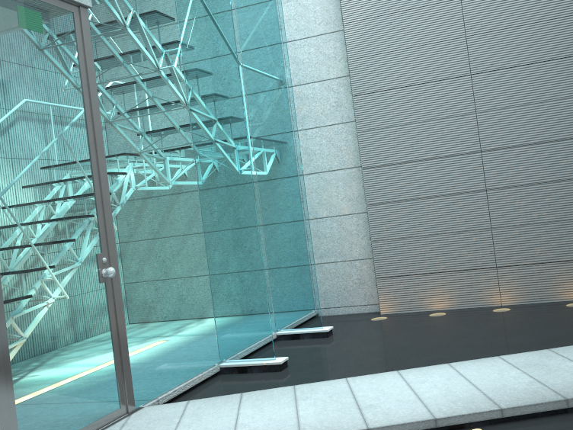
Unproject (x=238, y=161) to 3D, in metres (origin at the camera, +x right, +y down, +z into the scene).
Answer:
(-0.30, -0.34, 4.21)

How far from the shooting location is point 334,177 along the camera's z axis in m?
5.97

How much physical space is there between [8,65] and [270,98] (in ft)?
8.12

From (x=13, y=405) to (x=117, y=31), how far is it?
1.99 meters

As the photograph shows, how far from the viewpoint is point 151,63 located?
397 cm

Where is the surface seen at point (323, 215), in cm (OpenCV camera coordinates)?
(33, 0, 602)

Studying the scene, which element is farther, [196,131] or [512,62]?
[512,62]

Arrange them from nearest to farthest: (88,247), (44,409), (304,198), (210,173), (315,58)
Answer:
(44,409) → (88,247) → (210,173) → (304,198) → (315,58)

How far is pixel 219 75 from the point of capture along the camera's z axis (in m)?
4.23

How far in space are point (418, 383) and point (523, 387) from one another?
0.51 m

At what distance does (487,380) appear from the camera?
310cm

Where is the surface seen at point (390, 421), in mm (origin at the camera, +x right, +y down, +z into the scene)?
(419, 828, 2723)

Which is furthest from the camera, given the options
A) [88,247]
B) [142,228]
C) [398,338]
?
[398,338]

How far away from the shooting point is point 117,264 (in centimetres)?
344

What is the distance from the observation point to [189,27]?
4.30 metres

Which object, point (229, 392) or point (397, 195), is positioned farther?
point (397, 195)

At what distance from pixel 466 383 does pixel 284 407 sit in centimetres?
84

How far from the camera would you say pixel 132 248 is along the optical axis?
3582 millimetres

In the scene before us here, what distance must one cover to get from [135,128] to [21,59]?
84 cm

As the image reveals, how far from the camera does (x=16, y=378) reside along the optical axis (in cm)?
276

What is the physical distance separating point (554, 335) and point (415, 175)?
1.88 m

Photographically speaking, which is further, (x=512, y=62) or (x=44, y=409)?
(x=512, y=62)

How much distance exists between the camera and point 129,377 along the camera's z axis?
11.2ft
